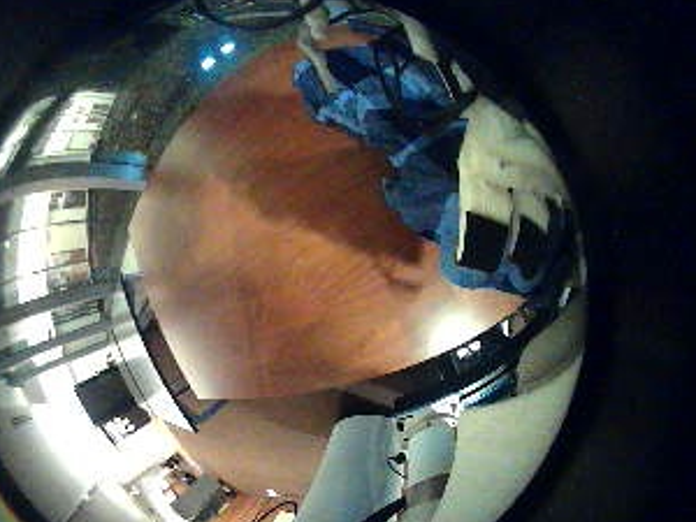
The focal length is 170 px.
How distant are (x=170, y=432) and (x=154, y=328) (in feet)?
13.29

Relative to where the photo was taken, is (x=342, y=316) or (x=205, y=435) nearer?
(x=342, y=316)

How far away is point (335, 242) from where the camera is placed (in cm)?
20.6

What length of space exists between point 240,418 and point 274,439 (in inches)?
17.19

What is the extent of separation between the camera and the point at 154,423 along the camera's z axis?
1.14m

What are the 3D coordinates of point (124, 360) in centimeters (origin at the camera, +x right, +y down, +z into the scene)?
(-147.4, 63.9, 36.2)

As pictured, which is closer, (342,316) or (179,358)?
(342,316)

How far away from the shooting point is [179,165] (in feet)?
0.75

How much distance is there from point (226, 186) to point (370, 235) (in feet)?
0.73

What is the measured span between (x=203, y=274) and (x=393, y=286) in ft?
0.97

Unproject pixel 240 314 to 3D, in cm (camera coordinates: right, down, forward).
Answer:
(-16.2, 8.0, 22.2)

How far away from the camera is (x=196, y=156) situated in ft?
0.73

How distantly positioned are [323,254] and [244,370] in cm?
24.4

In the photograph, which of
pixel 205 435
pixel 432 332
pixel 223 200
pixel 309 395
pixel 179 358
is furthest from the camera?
pixel 205 435

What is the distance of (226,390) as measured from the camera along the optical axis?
23.1 cm

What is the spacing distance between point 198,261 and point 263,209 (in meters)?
0.16

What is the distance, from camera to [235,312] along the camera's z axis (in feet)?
0.73

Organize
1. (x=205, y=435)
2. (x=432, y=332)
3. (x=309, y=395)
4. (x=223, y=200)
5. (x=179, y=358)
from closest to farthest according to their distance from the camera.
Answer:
(x=432, y=332) → (x=223, y=200) → (x=179, y=358) → (x=309, y=395) → (x=205, y=435)

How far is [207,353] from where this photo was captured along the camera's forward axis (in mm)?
233

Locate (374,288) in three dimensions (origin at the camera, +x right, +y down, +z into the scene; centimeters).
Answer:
(3.1, 3.0, 20.4)

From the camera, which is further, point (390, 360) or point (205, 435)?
point (205, 435)

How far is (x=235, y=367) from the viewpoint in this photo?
22.6 cm

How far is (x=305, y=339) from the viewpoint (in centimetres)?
21.3
